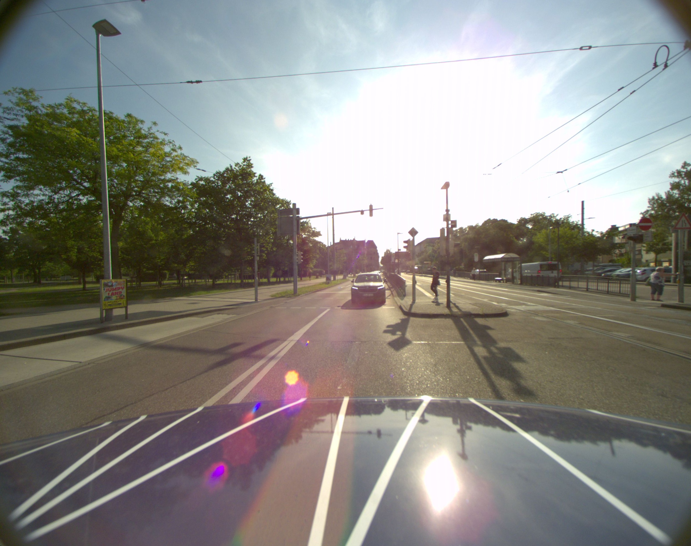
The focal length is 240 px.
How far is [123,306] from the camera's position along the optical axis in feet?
24.7

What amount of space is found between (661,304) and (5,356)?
69.4 feet

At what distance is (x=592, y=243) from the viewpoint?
30.7 meters

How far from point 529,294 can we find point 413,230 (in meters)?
9.77

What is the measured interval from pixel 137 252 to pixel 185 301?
48.0ft

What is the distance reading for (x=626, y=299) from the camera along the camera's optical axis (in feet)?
40.1

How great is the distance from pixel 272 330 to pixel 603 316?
1086cm

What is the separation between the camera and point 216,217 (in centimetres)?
1917

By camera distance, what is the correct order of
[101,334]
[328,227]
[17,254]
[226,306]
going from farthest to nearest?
[17,254]
[328,227]
[226,306]
[101,334]

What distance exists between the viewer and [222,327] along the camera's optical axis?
7874 mm

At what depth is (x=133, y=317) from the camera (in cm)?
880

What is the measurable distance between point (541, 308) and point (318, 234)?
2974 centimetres

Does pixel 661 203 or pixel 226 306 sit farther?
pixel 661 203

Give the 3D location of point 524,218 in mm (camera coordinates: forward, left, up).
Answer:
(63389, -46396, 14899)

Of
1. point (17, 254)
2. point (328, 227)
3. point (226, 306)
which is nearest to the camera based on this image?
point (226, 306)

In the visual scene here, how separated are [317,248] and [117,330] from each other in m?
34.0

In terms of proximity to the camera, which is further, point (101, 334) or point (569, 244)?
point (569, 244)

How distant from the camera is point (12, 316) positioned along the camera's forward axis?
9571 millimetres

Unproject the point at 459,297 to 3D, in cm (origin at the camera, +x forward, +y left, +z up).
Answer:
(1403, -650, -125)

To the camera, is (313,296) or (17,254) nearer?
(313,296)

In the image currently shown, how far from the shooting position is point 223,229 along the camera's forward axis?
1981cm

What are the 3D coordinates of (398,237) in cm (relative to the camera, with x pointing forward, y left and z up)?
(2122, -449, 332)

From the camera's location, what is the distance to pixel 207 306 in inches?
462
